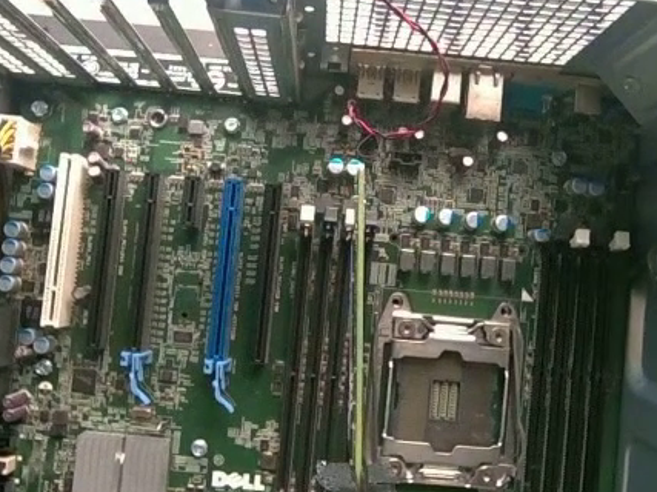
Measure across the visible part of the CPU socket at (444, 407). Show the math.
Real span ≈ 8.4 cm
Endpoints: (440, 485), (450, 317)
Apparent span = √((450 - 440)² + (485 - 317)²) = 168 px
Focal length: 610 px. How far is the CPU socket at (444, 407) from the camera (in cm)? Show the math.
Depth = focal length · real span / apparent span = 610 · 8.4 / 168 = 30.5 cm
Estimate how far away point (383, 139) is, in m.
0.31
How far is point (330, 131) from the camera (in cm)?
31.5
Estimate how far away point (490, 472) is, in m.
0.30
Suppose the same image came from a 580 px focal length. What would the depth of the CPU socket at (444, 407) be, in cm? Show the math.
Depth = focal length · real span / apparent span = 580 · 8.4 / 168 = 29.0 cm
